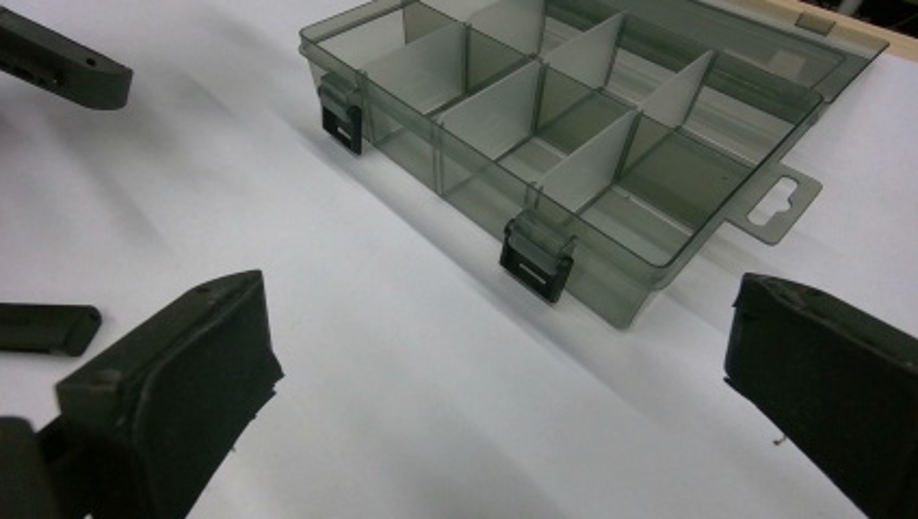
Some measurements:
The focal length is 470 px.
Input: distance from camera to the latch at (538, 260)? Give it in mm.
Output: 162 mm
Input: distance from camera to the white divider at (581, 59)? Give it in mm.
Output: 229 mm
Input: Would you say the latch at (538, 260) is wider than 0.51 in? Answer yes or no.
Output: Yes
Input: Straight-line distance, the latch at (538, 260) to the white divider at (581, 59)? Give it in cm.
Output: 12.4 cm
